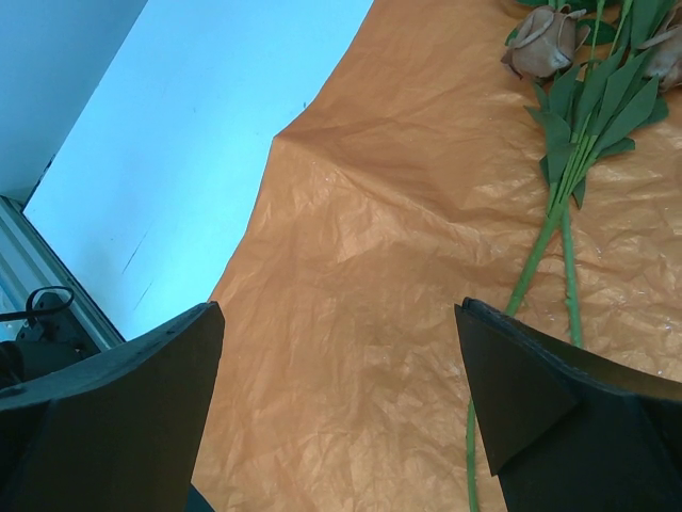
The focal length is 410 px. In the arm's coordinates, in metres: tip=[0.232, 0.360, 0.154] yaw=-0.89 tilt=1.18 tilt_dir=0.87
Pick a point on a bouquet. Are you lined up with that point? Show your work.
Bouquet: pixel (598, 98)
Spot straight below the gripper: (425, 313)
Offset right in the image ≈ 0.110 m
Offset up in the image ≈ 0.113 m
Image right, in the arm's axes = (cos(yaw), sin(yaw)) = (cos(-0.89), sin(-0.89)) = (0.629, -0.777)
Image up, in the arm's axes = (-sin(yaw), cos(yaw)) = (0.777, 0.629)
Move = offset right · image right + offset up · image up = 0.110 · (0.629, -0.777) + 0.113 · (0.777, 0.629) = (0.157, -0.014) m
New position = tip + move = (0.232, 0.360) + (0.157, -0.014) = (0.389, 0.346) m
Length of the move = √(0.157² + (-0.014)²) = 0.158 m
Lined up (within 0.02 m)? 0.158 ≥ 0.02, so no
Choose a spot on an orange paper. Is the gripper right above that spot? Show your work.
Orange paper: pixel (403, 196)
Spot straight below the gripper: (425, 313)
Offset right in the image ≈ -0.009 m
Offset up in the image ≈ 0.081 m
Image right, in the arm's axes = (cos(yaw), sin(yaw)) = (cos(-0.89), sin(-0.89)) = (0.629, -0.777)
Image up, in the arm's axes = (-sin(yaw), cos(yaw)) = (0.777, 0.629)
Move = offset right · image right + offset up · image up = -0.009 · (0.629, -0.777) + 0.081 · (0.777, 0.629) = (0.057, 0.058) m
New position = tip + move = (0.232, 0.360) + (0.057, 0.058) = (0.289, 0.418) m
Length of the move = √(0.057² + 0.058²) = 0.081 m
Lined up (within 0.02 m)? 0.081 ≥ 0.02, so no
